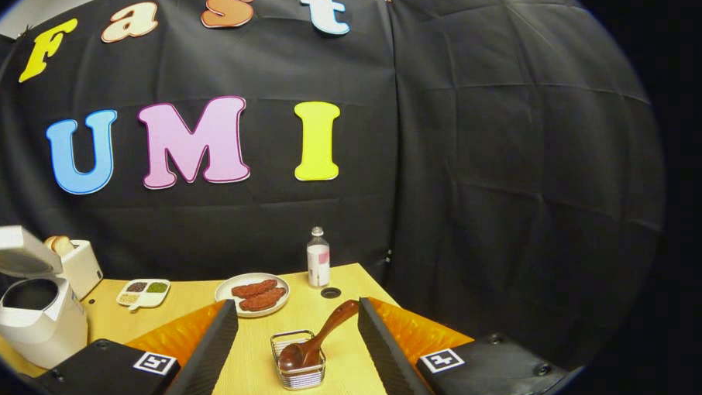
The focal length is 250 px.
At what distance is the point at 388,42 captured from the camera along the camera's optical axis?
0.999 m

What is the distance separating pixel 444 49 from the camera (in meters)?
0.815

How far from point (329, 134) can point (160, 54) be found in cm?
70.4

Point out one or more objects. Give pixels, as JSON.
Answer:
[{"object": "wire chopstick holder", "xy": [301, 375]}]

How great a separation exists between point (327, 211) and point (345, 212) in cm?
7.7

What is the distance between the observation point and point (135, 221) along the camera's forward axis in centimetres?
57.3

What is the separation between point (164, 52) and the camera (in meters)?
0.507

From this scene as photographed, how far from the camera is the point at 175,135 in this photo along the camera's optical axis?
60.1 cm

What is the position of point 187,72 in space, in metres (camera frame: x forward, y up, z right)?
(0.573, 0.468, -0.502)

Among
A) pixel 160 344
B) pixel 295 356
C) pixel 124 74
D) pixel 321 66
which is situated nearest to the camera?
pixel 160 344

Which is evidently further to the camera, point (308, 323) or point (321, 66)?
point (321, 66)

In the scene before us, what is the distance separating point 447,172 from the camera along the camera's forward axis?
2.833ft

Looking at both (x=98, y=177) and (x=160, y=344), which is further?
(x=98, y=177)

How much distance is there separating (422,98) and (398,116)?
0.489 ft

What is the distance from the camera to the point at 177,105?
58.2 centimetres

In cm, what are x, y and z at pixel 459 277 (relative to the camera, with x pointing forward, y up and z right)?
(79.4, -31.9, 40.3)

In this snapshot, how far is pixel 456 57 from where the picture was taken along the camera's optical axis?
0.778m

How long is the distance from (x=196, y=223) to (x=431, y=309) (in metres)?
0.937
